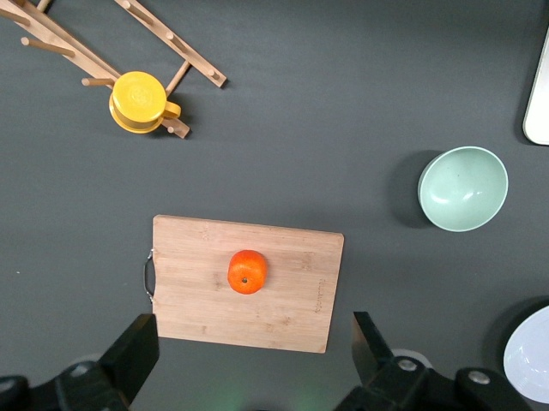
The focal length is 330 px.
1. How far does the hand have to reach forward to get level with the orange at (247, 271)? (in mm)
364 millimetres.
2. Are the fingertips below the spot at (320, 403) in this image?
No.
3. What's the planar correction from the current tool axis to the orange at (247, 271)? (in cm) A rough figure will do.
Left 4 centimetres, down 7 centimetres.
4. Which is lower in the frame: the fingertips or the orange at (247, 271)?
The fingertips.
